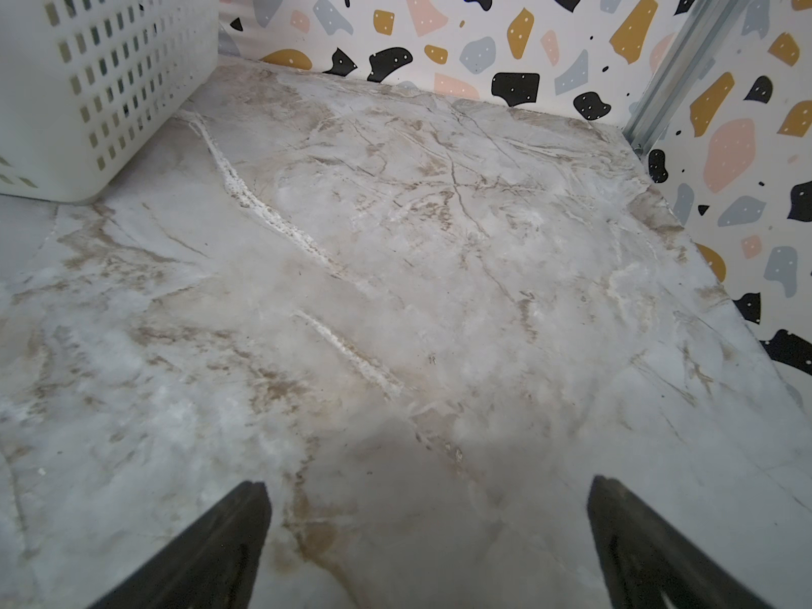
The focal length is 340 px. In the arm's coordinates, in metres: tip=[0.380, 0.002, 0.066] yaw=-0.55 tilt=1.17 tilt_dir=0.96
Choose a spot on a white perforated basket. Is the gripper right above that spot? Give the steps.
White perforated basket: pixel (70, 74)
Where the gripper would land: (411, 531)
Gap right in the image ≈ -0.173 m
Gap up in the image ≈ 0.152 m
Image right, in the arm's axes = (cos(yaw), sin(yaw)) = (cos(-0.55), sin(-0.55)) = (0.853, -0.523)
Image up, in the arm's axes = (-sin(yaw), cos(yaw)) = (0.523, 0.853)
Move = gap right · image right + gap up · image up = -0.173 · (0.853, -0.523) + 0.152 · (0.523, 0.853) = (-0.068, 0.220) m
Goal = tip + move = (0.380, 0.002) + (-0.068, 0.220) = (0.312, 0.222) m
Length of the move = √((-0.068)² + 0.220²) = 0.230 m
Lined up (within 0.02 m)? 0.230 ≥ 0.02, so no
